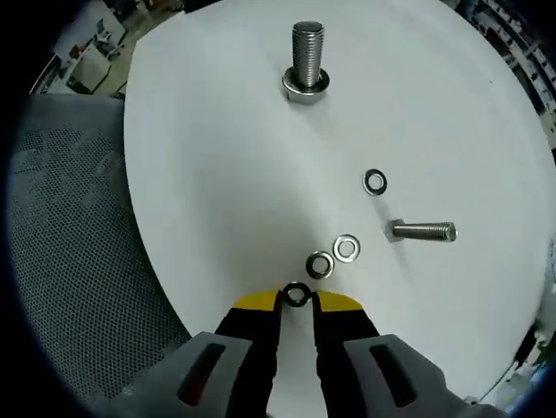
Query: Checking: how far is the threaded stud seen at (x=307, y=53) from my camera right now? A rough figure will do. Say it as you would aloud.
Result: Nine centimetres
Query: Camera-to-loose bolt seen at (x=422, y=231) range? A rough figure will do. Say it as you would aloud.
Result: Eight centimetres
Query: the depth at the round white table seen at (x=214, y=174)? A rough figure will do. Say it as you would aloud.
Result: Thirteen centimetres
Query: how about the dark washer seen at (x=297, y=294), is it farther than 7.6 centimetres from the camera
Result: Yes
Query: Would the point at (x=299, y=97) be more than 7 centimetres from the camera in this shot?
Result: Yes
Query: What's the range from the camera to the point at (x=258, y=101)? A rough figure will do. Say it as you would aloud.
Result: Fourteen centimetres
